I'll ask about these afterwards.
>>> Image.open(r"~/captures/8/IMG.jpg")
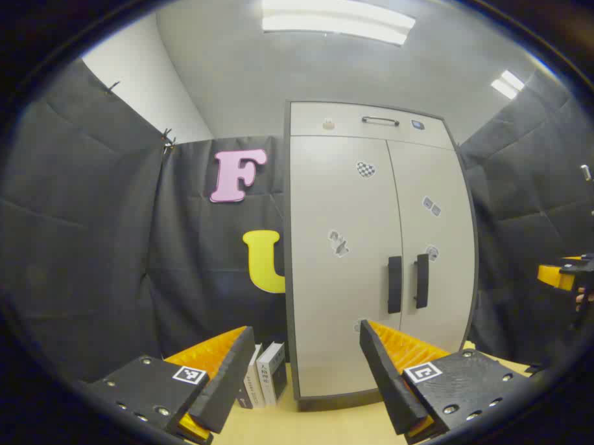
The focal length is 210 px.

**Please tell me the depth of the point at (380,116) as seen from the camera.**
Roughly 55 cm.

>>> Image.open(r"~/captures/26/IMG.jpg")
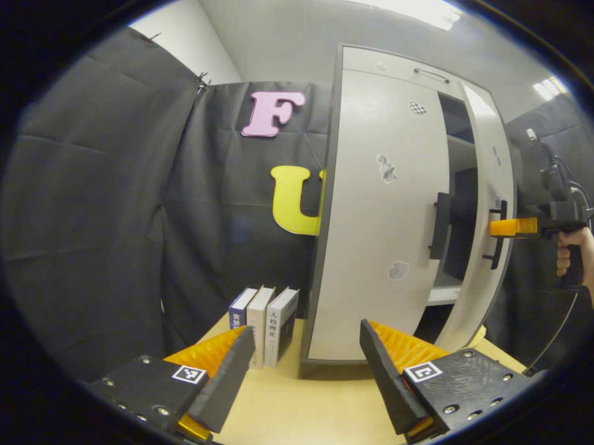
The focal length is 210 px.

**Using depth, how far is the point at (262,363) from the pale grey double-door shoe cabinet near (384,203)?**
Roughly 64 cm.

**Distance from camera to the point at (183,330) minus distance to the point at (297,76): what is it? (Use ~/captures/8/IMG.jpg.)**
Roughly -88 cm.

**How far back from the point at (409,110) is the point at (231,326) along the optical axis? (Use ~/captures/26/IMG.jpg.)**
Roughly 11 cm.

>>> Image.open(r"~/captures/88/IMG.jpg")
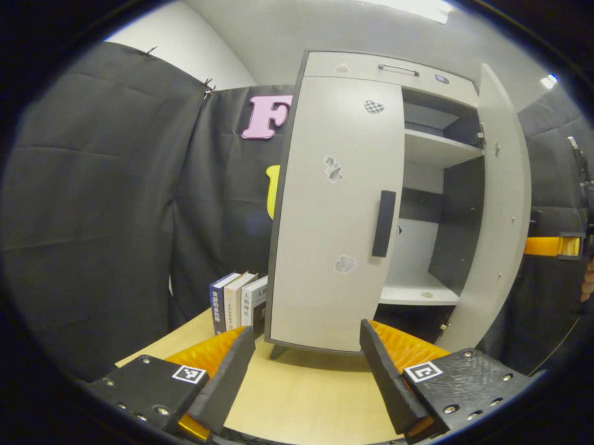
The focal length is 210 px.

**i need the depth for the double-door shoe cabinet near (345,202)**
Roughly 46 cm.

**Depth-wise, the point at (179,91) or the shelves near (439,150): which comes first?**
The shelves near (439,150).

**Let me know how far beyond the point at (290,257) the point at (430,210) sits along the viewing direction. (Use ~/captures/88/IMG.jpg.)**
Roughly 22 cm.

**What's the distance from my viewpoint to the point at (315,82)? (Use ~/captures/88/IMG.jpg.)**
Roughly 45 cm.

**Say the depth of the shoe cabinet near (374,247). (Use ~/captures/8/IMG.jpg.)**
Roughly 47 cm.

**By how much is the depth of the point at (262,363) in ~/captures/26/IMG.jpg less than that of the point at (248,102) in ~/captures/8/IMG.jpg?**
159 cm.

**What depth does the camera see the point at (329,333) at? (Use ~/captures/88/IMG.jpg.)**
Roughly 50 cm.

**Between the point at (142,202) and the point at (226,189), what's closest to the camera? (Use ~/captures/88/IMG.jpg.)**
The point at (142,202).

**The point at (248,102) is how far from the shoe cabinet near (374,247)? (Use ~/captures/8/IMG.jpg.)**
Roughly 253 cm.

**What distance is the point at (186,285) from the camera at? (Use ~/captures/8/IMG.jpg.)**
Roughly 87 cm.

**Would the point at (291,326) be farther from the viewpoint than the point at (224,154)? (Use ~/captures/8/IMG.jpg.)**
No.

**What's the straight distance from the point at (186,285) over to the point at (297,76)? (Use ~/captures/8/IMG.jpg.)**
Roughly 233 cm.

